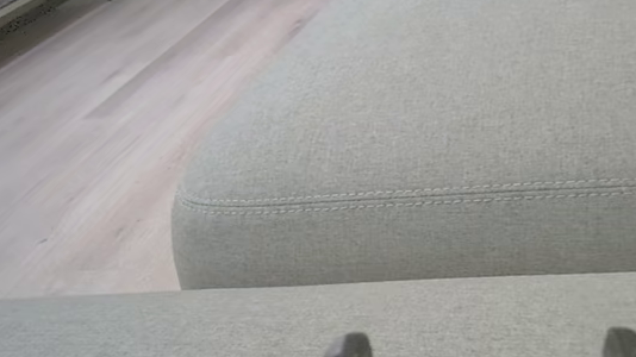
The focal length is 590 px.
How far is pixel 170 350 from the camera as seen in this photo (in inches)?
10.47

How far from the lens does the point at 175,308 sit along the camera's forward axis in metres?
0.30

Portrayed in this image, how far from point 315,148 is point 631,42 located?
24.0cm

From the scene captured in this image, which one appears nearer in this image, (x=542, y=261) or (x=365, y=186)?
(x=542, y=261)

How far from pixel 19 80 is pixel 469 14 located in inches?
84.35

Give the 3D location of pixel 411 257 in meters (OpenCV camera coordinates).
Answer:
(0.059, 0.050, 0.386)

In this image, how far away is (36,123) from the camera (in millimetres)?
1917

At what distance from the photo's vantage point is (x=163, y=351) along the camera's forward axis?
26.6 centimetres

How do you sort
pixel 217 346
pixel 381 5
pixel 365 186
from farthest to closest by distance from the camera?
pixel 381 5, pixel 365 186, pixel 217 346

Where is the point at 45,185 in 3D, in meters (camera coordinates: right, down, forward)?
(-0.590, 0.028, 1.523)

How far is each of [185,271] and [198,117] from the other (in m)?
1.14

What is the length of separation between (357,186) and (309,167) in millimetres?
43

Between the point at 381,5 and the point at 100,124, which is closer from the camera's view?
the point at 381,5

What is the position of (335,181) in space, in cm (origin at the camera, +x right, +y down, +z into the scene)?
(1.2, 0.2, 41.9)

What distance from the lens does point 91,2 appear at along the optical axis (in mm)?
3115

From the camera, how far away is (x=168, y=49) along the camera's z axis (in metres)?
2.15

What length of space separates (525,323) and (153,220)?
1081 mm

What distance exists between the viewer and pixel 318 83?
20.18 inches

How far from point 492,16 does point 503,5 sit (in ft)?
0.07

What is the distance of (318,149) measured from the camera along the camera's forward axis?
1.452 feet

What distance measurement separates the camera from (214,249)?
0.46m

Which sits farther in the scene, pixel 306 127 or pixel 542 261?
pixel 306 127

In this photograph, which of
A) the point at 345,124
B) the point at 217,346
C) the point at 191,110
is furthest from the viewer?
the point at 191,110
